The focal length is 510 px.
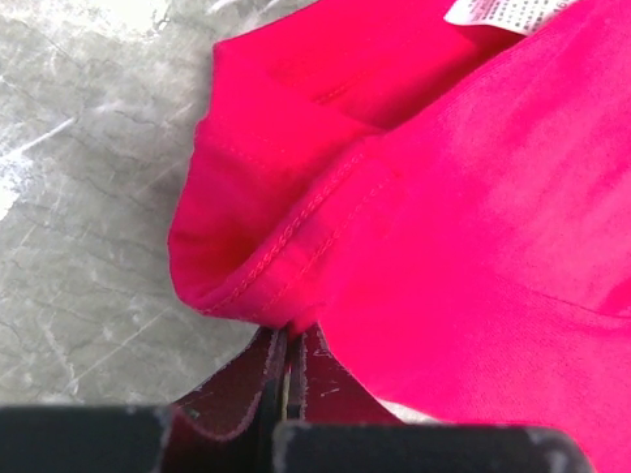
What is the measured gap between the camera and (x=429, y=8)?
0.167 metres

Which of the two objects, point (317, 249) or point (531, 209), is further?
point (531, 209)

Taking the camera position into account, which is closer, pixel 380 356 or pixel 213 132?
pixel 213 132

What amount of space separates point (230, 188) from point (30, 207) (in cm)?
5.6

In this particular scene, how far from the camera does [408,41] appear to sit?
6.53 inches

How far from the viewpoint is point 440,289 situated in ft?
0.666

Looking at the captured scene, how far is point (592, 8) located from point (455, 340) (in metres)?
0.136

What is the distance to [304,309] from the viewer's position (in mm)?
137

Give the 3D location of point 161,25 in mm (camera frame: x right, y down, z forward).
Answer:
(-43, -58, 143)

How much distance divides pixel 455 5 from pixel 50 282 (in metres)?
0.154

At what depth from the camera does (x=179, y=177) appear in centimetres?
15.6

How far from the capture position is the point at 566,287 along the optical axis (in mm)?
237

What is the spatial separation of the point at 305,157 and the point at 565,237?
141 millimetres

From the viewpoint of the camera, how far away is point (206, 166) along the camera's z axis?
0.147 meters

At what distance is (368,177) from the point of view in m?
0.148

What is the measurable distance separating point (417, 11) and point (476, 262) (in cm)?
9.9

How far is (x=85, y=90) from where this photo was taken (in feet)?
0.458

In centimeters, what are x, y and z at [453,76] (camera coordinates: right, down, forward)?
(4.5, -5.3, 17.0)

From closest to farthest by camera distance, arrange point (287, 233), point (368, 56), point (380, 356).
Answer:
point (287, 233) → point (368, 56) → point (380, 356)

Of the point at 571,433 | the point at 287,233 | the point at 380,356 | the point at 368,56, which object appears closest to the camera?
the point at 287,233

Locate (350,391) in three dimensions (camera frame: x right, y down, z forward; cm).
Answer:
(0.6, 2.7, 8.7)

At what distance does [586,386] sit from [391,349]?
0.431ft
